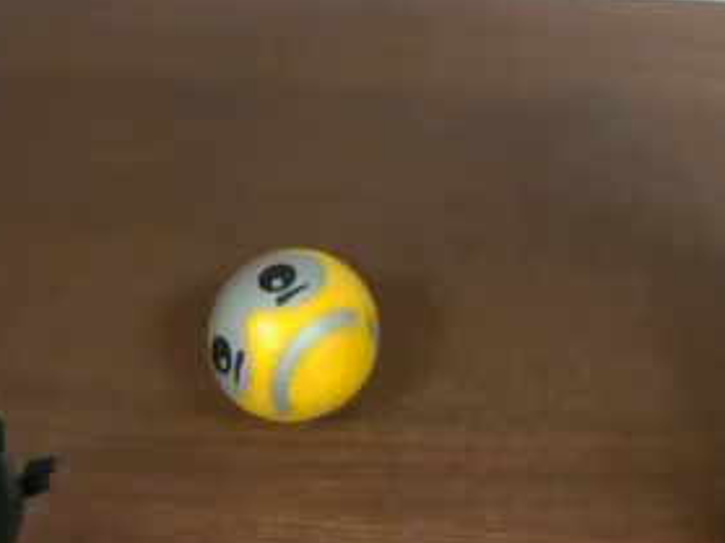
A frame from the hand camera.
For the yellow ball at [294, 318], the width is 2.2 inches.
